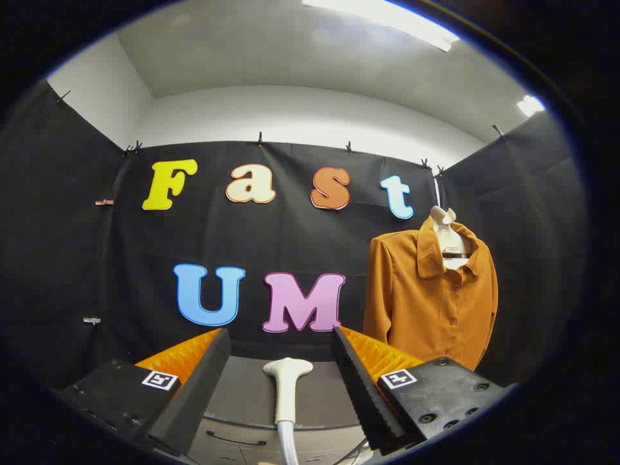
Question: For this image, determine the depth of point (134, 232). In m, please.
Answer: About 0.794 meters.

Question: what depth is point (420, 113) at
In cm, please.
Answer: About 151.1 centimeters.

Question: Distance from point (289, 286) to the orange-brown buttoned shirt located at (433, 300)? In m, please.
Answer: About 0.620 meters.

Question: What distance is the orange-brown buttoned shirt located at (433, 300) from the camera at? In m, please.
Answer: About 0.393 meters.

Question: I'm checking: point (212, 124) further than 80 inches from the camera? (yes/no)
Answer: No.

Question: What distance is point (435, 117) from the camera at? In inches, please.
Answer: About 60.5 inches.

